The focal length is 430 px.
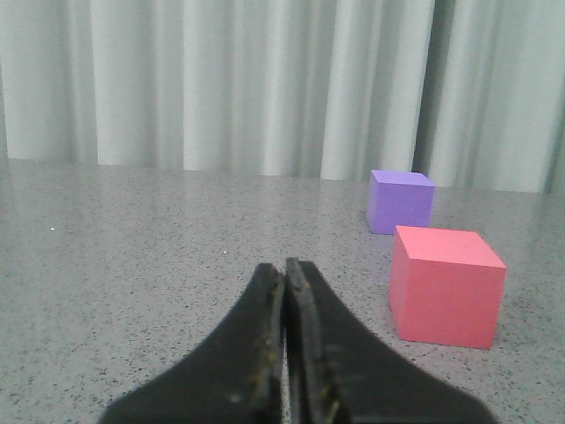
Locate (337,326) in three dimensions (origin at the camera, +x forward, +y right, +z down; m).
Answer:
(0.082, 0.010, 0.025)

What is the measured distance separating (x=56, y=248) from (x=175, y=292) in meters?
0.15

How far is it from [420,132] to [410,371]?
0.69 m

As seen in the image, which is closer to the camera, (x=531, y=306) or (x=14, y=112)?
(x=531, y=306)

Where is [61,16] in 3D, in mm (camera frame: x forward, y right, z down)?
(691, -351, -278)

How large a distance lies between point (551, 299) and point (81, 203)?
505 mm

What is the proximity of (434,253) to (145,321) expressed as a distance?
0.20 meters

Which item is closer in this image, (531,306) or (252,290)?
(252,290)

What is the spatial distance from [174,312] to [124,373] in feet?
0.21

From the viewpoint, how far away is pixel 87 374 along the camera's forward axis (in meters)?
0.25

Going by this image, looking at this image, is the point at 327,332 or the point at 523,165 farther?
the point at 523,165

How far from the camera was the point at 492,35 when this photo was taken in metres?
0.68

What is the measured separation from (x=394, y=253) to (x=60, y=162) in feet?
2.02

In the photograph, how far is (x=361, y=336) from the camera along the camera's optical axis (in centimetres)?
7.9

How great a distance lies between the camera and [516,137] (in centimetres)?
69.6

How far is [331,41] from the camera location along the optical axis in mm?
682

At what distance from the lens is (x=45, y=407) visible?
22.4cm

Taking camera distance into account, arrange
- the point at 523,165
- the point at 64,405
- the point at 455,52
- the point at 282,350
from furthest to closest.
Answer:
the point at 523,165, the point at 455,52, the point at 64,405, the point at 282,350

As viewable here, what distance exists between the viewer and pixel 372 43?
0.68 metres

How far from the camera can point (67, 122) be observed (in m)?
0.74

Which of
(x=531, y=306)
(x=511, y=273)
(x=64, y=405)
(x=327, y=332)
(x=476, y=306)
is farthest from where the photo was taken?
(x=511, y=273)

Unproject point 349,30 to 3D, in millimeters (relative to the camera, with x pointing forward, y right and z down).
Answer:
(654, 99, -243)

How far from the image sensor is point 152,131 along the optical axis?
0.75 metres
